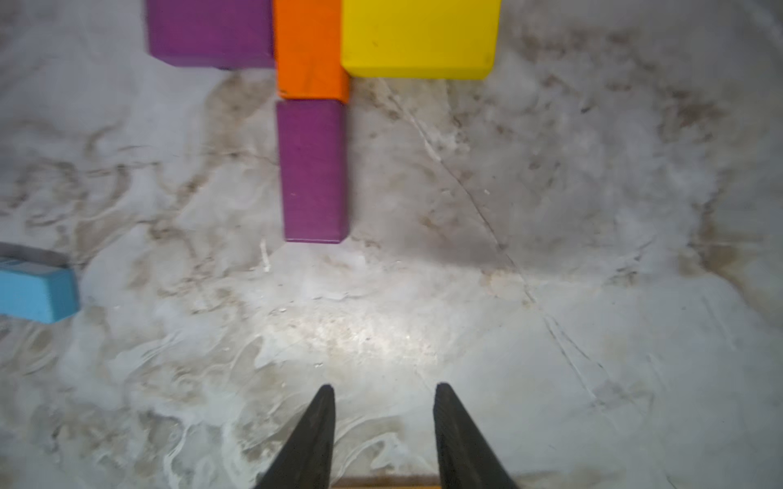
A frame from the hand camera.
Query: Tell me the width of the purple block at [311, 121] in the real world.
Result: 3.0 cm
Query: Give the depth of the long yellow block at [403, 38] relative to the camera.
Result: 10.8 cm
